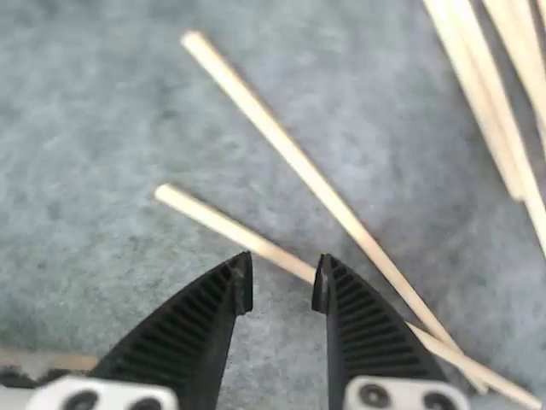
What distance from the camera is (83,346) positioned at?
15.4cm

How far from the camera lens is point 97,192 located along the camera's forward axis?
132mm

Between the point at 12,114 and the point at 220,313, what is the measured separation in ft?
0.301

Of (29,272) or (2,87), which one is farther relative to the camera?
(29,272)

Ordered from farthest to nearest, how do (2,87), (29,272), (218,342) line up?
(29,272), (2,87), (218,342)

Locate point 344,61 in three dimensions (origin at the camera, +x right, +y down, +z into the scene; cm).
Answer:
(2.0, -4.6, 12.3)

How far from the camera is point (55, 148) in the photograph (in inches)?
4.97

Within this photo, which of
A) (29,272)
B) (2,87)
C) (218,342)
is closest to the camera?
(218,342)

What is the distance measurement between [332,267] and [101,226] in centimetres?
8.2

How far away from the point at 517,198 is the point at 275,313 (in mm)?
103

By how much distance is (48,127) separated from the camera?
0.124 metres

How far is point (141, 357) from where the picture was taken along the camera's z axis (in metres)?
0.085

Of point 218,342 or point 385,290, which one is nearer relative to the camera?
point 218,342

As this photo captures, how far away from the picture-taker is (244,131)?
129 millimetres

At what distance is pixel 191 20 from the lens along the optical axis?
0.116 m

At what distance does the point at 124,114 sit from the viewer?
12.4 centimetres

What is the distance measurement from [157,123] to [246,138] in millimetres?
29

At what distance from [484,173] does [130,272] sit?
13.5cm

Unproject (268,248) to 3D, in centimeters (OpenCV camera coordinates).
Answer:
(-0.5, 1.6, 14.3)

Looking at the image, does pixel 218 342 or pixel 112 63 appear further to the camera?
pixel 112 63

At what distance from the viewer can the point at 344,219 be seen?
14.1 cm

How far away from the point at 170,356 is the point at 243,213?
0.062 metres

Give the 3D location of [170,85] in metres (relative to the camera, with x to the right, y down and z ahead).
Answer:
(-0.035, -0.038, 0.122)
